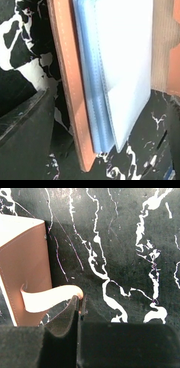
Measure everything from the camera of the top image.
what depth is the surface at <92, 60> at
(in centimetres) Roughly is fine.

14

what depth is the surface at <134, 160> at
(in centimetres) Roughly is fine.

27

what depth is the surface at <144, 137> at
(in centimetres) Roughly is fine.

27

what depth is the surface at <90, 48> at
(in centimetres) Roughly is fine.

13

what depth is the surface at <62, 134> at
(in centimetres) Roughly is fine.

17

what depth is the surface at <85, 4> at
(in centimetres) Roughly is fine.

12

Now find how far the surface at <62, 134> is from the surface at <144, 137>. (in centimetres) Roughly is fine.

12

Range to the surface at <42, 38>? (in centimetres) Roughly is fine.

14

